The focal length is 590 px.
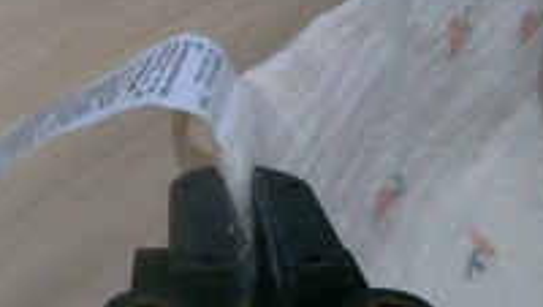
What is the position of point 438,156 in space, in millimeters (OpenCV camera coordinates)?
(72, 2, 274)

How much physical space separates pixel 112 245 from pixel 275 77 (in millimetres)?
92

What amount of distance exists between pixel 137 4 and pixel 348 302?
0.931 ft

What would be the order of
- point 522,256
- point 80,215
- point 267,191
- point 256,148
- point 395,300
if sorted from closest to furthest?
point 395,300
point 267,191
point 256,148
point 80,215
point 522,256

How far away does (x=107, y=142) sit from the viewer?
9.76 inches

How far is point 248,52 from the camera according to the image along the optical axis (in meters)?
0.323

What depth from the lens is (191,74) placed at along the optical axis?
0.126 metres

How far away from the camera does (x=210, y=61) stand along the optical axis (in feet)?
0.447

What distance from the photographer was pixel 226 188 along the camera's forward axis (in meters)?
0.103

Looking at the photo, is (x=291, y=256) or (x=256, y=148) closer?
(x=291, y=256)

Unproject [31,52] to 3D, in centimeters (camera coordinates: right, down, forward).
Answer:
(-11.6, -4.9, 27.3)

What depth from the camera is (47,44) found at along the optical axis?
28.0cm

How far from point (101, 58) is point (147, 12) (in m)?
0.052

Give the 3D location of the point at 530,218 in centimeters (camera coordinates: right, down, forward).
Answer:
(11.6, 3.0, 28.7)

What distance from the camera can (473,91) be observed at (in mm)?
280

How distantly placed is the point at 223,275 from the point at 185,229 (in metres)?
0.012

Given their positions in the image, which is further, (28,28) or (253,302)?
(28,28)

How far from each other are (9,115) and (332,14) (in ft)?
0.466

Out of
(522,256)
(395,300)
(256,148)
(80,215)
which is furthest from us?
(522,256)

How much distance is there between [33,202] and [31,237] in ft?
0.054

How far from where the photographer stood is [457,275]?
250 mm

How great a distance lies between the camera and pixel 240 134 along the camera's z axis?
0.125 m
